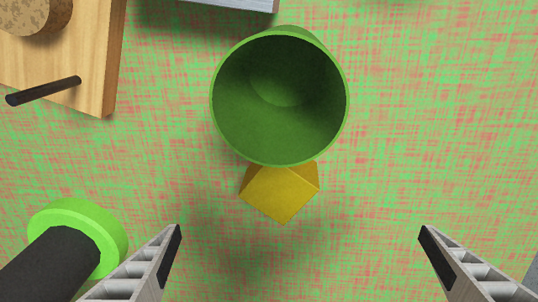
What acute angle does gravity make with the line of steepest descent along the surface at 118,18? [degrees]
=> ~0 degrees
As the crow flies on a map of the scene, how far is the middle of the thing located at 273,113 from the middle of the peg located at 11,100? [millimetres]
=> ~146 mm
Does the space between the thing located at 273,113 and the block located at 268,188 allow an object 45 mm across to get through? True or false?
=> false
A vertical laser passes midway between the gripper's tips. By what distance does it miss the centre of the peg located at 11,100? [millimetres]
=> ~160 mm
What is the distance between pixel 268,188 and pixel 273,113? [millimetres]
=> ~51 mm
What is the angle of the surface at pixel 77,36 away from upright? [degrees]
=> ~90 degrees
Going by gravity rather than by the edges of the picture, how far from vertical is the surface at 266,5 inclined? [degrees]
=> ~90 degrees
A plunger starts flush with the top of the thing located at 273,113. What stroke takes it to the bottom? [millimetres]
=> ~87 mm
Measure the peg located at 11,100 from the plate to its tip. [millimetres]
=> ~51 mm
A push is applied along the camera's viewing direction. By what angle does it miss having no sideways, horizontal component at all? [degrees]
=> ~26 degrees
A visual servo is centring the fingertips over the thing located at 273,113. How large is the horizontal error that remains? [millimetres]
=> ~44 mm
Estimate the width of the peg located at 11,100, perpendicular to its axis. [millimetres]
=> ~7 mm
